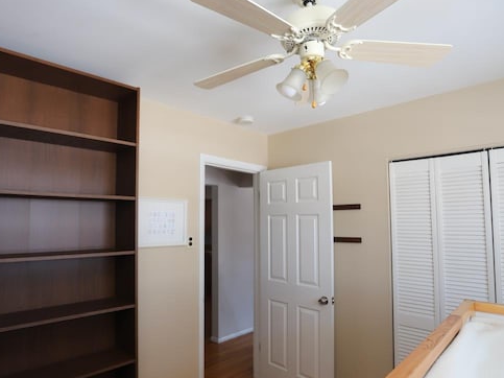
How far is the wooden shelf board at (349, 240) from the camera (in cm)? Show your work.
Edge pixels: (333, 239), (362, 240)
Physical span: about 23.3 cm
Apparent span = sqrt((362 - 333)^2 + (240 - 239)^2) = 29 px
Focal length: about 320 px
Distance = focal length * physical span / apparent span = 320 * 23.3 / 29 = 257.1 cm
